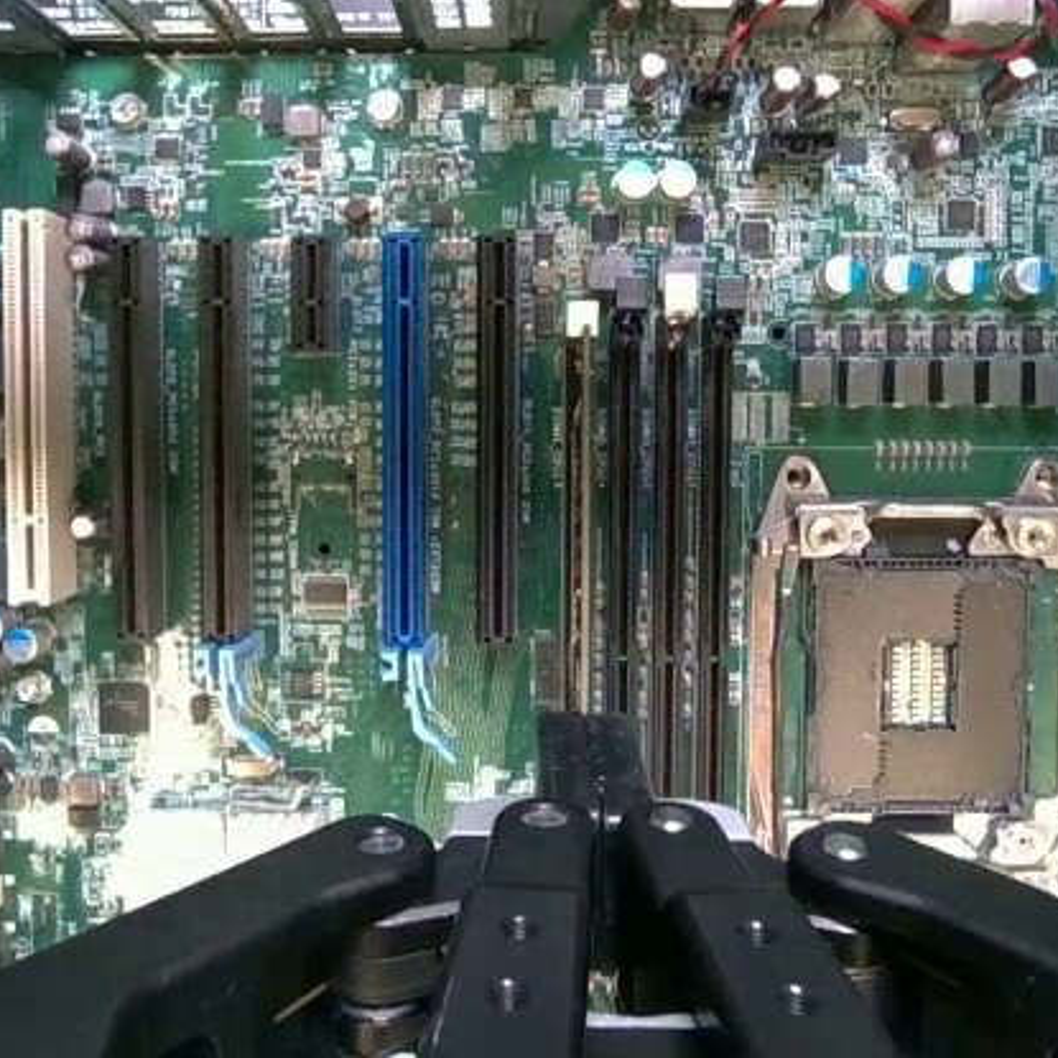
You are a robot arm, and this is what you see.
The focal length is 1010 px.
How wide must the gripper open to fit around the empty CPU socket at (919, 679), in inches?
1.8 in
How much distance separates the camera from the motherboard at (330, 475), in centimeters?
22.7 cm
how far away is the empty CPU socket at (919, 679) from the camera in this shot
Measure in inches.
8.9 in
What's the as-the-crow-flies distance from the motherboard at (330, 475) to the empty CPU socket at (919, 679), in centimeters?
14.1 cm
